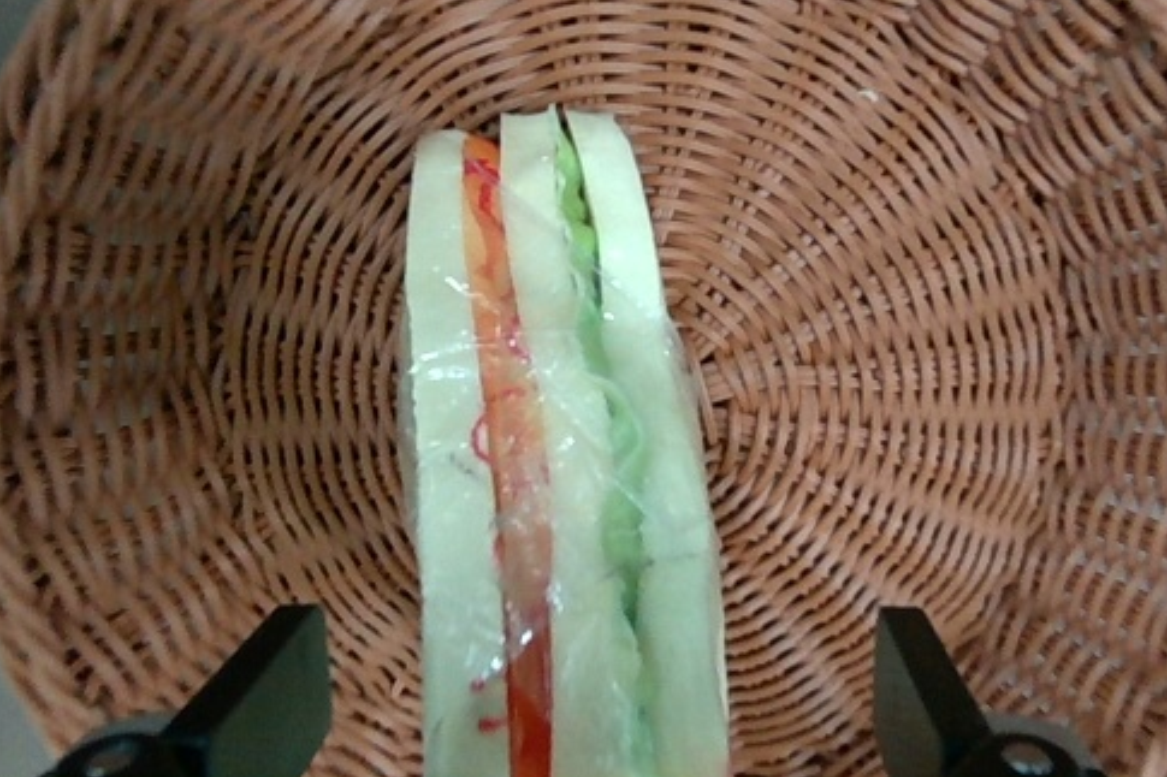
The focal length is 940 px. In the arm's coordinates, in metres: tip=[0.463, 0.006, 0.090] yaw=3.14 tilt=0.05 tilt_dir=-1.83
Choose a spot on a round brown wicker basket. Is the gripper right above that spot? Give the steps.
Round brown wicker basket: at (985, 217)
Spot straight below the gripper: (608, 623)
Gap right in the image ≈ 0.090 m
Gap up in the image ≈ 0.070 m
Image right, in the arm's axes = (cos(yaw), sin(yaw)) = (cos(3.14), sin(3.14)) = (-1.000, 0.002)
Image up, in the arm's axes = (-sin(yaw), cos(yaw)) = (-0.002, -1.000)
Move = gap right × image right + gap up × image up = 0.090 × (-1.000, 0.002) + 0.070 × (-0.002, -1.000) = (-0.090, -0.070) m
Target = tip + move = (0.463, 0.006) + (-0.090, -0.070) = (0.373, -0.064) m
Distance to move = √((-0.090)² + (-0.070)²) = 0.114 m
Lined up (within 0.02 m)? 0.114 ≥ 0.02, so no
